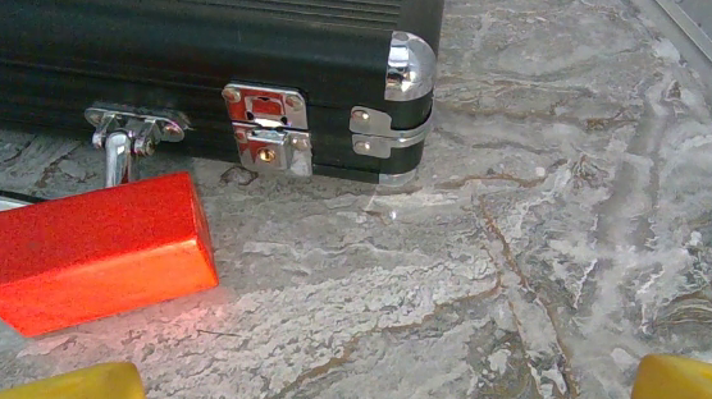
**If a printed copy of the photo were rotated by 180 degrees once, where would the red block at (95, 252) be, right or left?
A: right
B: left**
A

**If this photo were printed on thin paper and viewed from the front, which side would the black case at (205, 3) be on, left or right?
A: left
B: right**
A

